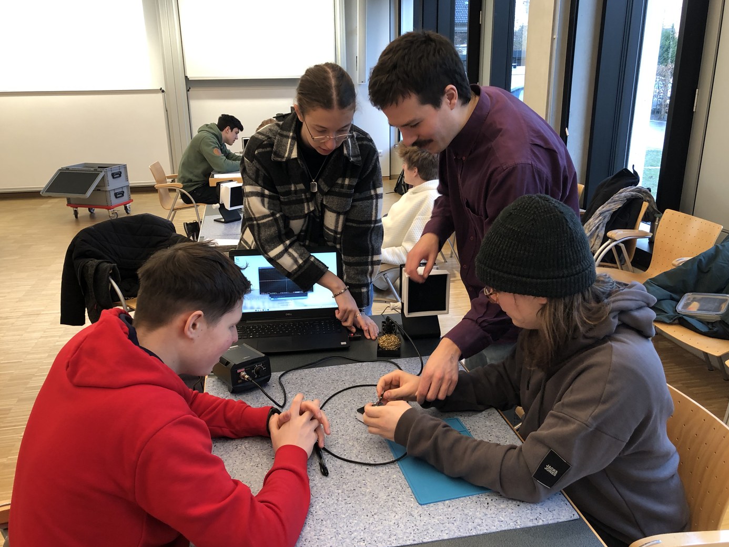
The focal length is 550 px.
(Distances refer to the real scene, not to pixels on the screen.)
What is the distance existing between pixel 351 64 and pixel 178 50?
248 cm

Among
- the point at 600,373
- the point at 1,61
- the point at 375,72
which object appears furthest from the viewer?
the point at 1,61

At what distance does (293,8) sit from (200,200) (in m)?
3.92

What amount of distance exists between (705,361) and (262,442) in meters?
2.71

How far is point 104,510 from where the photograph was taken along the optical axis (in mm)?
818

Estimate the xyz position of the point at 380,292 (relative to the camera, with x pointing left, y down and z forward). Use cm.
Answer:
(-11, 13, 375)

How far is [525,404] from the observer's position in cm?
123

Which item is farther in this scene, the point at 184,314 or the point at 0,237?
the point at 0,237

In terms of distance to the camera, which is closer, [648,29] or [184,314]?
[184,314]

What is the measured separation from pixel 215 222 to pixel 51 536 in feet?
9.24

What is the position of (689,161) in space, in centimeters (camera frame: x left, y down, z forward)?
(-184, -64, 311)

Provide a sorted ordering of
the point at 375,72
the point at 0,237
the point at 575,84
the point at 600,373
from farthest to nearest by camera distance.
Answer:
the point at 0,237 → the point at 575,84 → the point at 375,72 → the point at 600,373

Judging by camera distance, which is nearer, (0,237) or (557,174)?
(557,174)

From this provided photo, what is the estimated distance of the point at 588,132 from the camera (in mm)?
4093

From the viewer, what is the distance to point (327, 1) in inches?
311

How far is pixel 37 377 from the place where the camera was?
2.94 m

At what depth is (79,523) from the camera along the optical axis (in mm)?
817

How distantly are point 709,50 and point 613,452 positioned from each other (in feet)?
9.25

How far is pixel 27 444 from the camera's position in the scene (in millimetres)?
885

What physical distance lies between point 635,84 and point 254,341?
346 centimetres

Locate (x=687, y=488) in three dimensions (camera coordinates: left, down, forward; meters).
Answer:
(-0.69, 0.46, 1.18)

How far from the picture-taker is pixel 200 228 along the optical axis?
13.4ft

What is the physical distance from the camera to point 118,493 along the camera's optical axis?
2.68 ft
